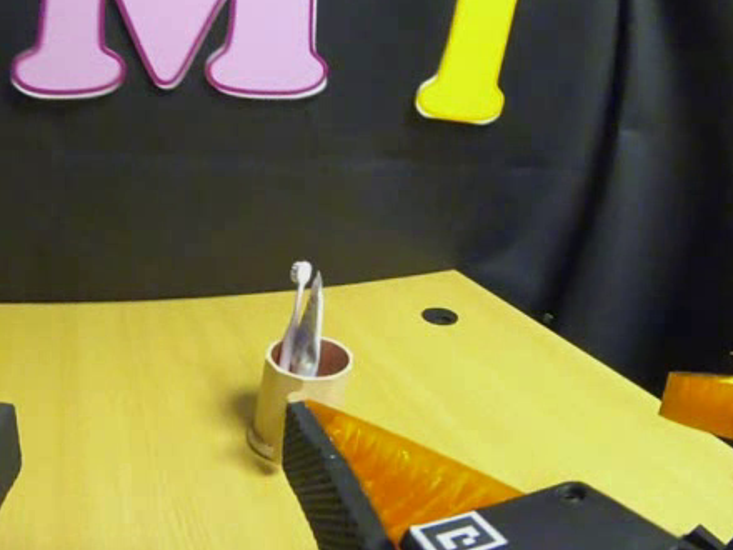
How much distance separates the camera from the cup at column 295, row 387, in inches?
Roughly 16.4 inches
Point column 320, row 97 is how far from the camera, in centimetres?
Roughly 60.5 centimetres
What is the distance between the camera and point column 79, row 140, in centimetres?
Roughly 48.9 centimetres
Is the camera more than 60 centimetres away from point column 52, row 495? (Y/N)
N
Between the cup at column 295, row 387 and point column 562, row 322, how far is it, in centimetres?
Roughly 77.2 centimetres
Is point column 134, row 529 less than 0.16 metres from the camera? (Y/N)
N
